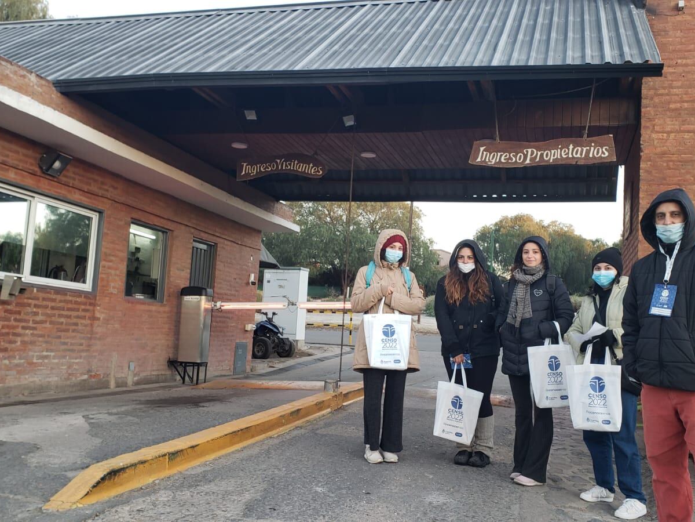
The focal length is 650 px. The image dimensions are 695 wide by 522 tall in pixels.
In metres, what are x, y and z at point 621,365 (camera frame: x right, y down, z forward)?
(1.70, 0.65, 3.93)

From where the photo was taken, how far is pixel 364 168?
1157 cm

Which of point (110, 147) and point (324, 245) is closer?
point (110, 147)

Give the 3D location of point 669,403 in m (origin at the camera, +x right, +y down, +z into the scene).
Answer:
(1.71, 0.76, 3.36)

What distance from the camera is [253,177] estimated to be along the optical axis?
969cm

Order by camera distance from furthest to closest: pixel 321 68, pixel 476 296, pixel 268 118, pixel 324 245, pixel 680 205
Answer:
pixel 324 245 → pixel 268 118 → pixel 321 68 → pixel 476 296 → pixel 680 205

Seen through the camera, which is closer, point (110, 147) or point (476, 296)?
point (476, 296)

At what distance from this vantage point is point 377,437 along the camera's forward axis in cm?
540

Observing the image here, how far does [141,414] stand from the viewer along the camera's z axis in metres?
7.16

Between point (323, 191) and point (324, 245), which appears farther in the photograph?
point (324, 245)

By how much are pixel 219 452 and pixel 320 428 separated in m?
1.54

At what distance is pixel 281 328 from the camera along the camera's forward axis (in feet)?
65.2

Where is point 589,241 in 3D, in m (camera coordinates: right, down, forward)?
(20.38, -1.64, 53.67)

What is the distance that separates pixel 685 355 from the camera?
323 centimetres

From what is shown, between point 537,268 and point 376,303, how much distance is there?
1.38 m

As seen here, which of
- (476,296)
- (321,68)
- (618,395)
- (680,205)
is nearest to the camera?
(680,205)

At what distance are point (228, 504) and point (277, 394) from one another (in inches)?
217

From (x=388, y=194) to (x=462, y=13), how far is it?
4031mm

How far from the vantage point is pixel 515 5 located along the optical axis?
10198mm

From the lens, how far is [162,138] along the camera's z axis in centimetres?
1037

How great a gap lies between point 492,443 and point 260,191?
927cm

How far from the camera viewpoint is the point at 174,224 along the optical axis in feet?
38.9

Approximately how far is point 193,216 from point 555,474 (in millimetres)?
8911
